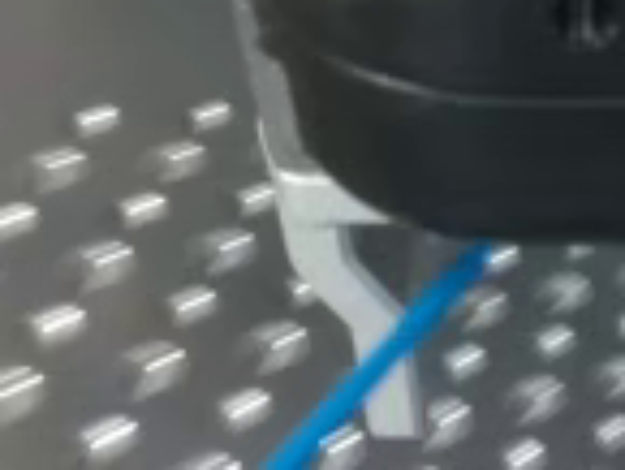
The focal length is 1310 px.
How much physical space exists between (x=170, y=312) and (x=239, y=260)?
0.056ft

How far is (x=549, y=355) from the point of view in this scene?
8.66 inches

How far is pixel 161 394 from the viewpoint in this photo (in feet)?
0.624

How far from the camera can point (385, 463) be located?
0.193 m

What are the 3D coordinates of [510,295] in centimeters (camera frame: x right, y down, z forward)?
(3.4, 1.0, 22.8)

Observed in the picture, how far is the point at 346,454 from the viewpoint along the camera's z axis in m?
0.192

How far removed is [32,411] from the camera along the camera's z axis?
182mm

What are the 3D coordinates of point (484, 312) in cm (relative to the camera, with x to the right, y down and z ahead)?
(2.9, 1.3, 22.2)

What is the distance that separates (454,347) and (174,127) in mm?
60

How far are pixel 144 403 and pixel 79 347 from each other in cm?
1.2

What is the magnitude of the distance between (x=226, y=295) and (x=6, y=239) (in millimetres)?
32

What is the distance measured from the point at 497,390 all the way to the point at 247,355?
4.1 centimetres

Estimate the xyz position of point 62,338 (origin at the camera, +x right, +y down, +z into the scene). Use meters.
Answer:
(-0.034, 0.015, 0.192)

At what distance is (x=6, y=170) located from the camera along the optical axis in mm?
212

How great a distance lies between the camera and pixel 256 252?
8.50 inches

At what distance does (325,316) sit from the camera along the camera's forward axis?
210mm

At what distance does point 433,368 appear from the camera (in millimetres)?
210
